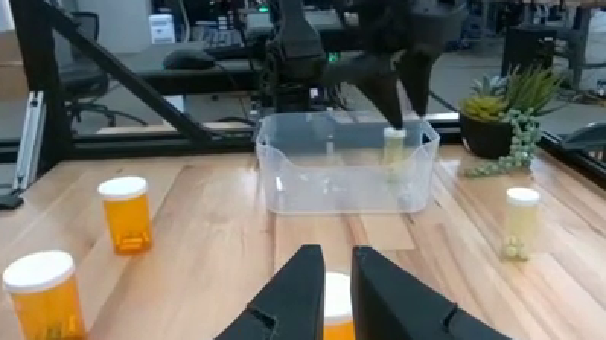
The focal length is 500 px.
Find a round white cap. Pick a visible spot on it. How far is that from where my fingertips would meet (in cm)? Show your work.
Where the fingertips would meet: at (343, 266), depth ≈ 10.9 cm
Round white cap: at (121, 189), depth ≈ 46.5 cm
Ahead = object depth - fingertip depth = 46.5 - 10.9 = 35.6 cm
Right of the fingertips ≈ -17.3 cm
Down from the fingertips ≈ -1.1 cm
Straight-line distance = √(ahead² + right² + down²) = √(35.6² + (-17.3)² + (-1.1)²) = 39.6 cm
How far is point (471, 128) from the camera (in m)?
0.685
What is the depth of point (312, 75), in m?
0.701
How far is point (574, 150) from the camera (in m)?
0.650
